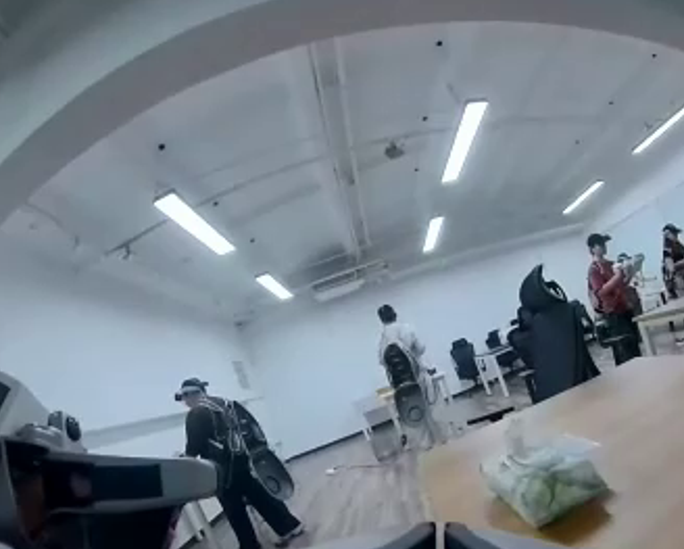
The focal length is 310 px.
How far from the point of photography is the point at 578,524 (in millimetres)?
202

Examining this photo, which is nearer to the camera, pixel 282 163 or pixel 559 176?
pixel 282 163

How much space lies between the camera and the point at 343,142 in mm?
3502

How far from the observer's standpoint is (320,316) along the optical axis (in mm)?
6070

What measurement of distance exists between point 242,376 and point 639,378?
611.6 cm

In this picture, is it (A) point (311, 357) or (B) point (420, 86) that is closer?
(B) point (420, 86)

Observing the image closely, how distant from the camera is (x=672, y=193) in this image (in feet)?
11.38

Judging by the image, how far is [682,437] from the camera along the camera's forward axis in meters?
0.23

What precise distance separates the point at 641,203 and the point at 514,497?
6.35 metres

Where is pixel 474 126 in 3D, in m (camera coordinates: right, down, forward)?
(1.115, -1.424, 2.764)

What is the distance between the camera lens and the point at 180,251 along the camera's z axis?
4.23 m

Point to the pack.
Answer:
[549,479]

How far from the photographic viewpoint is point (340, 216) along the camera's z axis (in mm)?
4879

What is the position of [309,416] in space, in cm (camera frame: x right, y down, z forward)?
(-69.6, 253.0, 552.1)

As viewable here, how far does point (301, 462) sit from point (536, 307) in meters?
5.29

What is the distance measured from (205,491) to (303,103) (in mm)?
3260

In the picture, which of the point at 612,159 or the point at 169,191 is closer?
the point at 169,191

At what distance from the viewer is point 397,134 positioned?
12.427 feet
